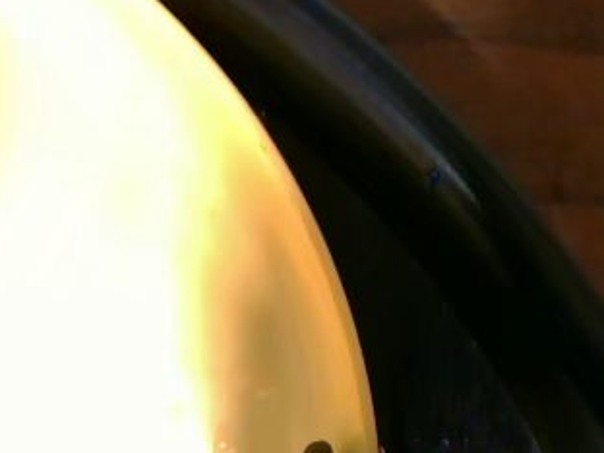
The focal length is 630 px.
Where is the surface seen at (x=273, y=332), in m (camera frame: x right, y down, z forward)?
(-0.004, 0.016, 0.097)

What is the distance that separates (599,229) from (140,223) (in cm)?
7.4

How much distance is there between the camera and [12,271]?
0.10m

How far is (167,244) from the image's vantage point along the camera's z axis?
99mm

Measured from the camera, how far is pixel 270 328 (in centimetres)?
9.7

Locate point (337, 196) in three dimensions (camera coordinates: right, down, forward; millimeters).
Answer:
(6, -5, 100)

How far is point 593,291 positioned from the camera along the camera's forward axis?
99 millimetres

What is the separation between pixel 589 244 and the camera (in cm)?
10.1

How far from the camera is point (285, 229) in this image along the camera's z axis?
9.5 cm

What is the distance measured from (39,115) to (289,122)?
0.04 meters

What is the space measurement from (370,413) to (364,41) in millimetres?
56

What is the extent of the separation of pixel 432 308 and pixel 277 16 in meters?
0.05

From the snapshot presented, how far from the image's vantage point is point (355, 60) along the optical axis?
9.5 centimetres

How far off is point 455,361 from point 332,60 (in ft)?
0.17

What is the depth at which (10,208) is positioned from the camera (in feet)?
0.34

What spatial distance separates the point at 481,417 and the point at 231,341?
4.2 centimetres

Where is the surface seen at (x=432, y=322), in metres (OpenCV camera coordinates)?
(0.021, 0.015, 0.099)

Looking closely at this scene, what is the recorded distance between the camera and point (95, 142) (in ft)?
0.33
